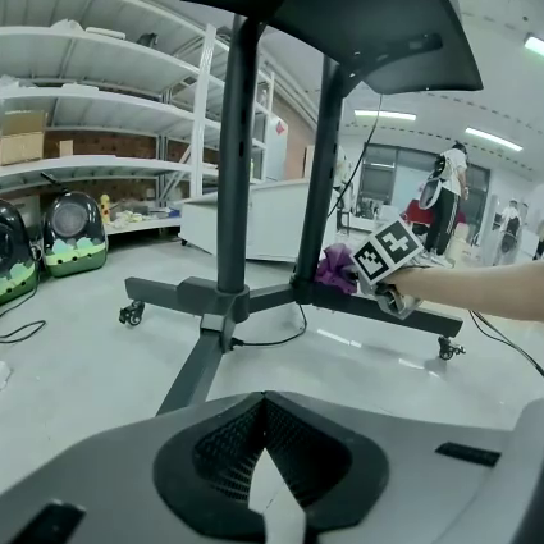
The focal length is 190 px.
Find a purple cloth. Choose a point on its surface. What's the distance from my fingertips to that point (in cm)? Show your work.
Where the fingertips would meet: at (273, 387), depth ≈ 11.0 cm
Purple cloth: at (337, 272), depth ≈ 42.2 cm
Forward = object depth - fingertip depth = 42.2 - 11.0 = 31.2 cm
Right of the fingertips ≈ 16.7 cm
Down from the fingertips ≈ -11.5 cm
Distance = sqrt(forward^2 + right^2 + down^2) = sqrt(31.2^2 + 16.7^2 + (-11.5)^2) = 37.2 cm
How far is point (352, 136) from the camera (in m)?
4.08
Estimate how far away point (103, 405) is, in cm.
24.7
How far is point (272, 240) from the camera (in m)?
0.90
